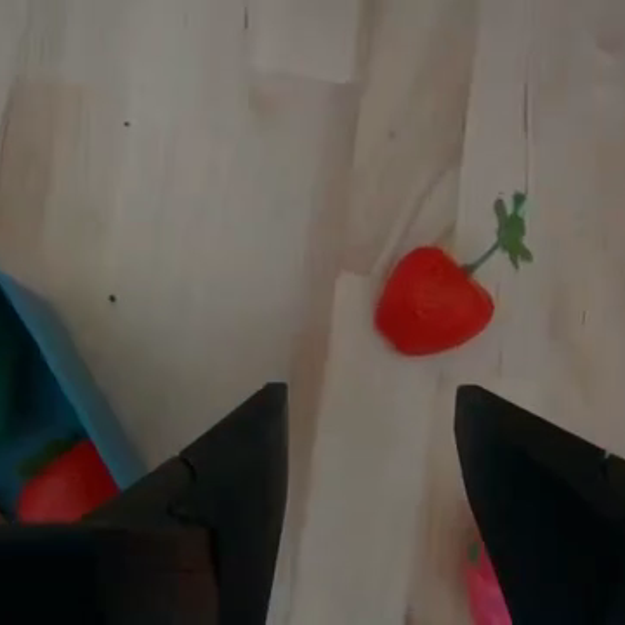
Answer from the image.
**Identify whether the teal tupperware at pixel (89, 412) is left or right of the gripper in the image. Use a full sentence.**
From the hand's current position, the teal tupperware at pixel (89, 412) is to the left.

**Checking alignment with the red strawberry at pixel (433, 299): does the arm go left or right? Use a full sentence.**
The red strawberry at pixel (433, 299) is positioned to the gripper's right.

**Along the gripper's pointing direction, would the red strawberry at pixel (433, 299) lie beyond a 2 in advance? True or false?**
True.

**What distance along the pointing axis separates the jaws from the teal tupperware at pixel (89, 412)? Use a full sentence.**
Looking down the gripper's axis, the fingertips are behind the teal tupperware at pixel (89, 412) by 5 cm.

